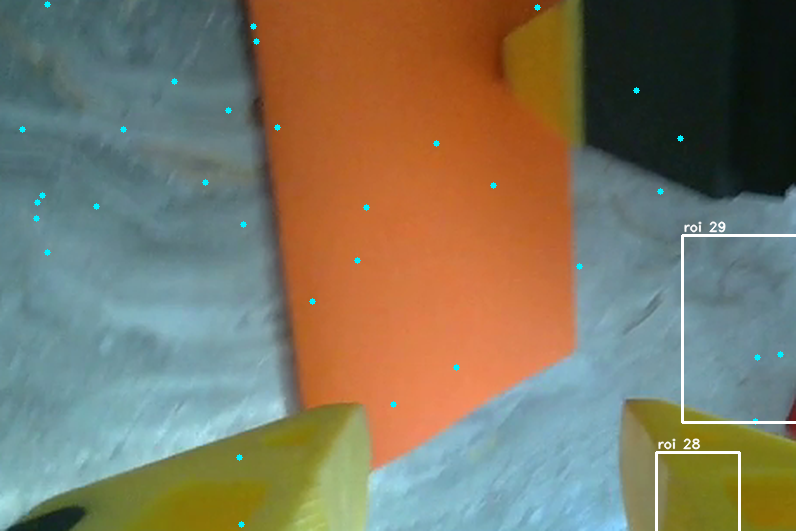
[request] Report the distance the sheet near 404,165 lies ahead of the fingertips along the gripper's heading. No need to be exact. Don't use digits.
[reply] eighty-nine millimetres
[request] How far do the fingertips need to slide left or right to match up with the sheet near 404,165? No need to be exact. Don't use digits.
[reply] twenty-two millimetres left
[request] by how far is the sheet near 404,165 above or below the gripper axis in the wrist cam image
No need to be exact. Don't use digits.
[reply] one millimetre up
